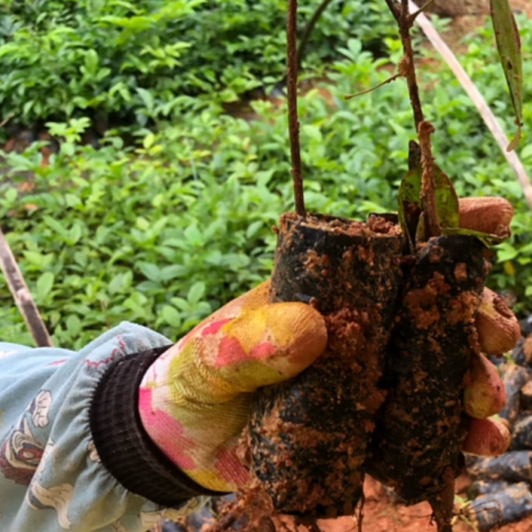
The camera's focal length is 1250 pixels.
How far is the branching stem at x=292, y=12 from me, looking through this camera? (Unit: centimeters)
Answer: around 43.9 centimeters
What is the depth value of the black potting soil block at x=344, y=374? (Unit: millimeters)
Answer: around 452 millimeters
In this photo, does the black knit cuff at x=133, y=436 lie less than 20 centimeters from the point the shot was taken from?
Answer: no
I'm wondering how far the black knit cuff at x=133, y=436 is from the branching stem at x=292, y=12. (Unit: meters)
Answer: around 0.171 meters
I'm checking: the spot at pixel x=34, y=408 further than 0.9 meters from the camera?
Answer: no
